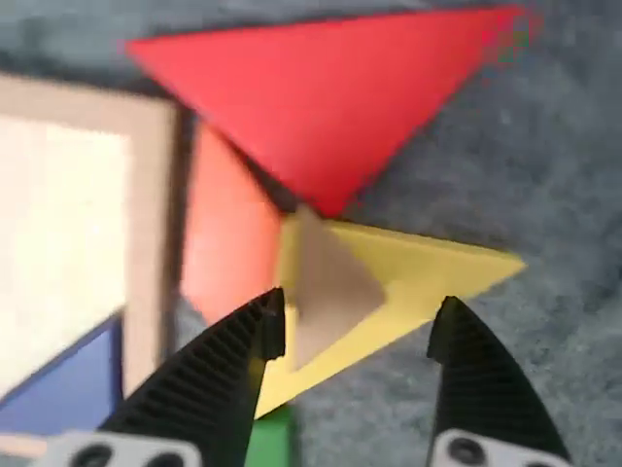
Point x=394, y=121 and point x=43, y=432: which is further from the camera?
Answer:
Point x=43, y=432
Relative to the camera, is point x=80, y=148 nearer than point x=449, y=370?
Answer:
Nope
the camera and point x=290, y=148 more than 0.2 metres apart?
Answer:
Nope
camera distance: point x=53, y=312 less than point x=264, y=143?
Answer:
Nope
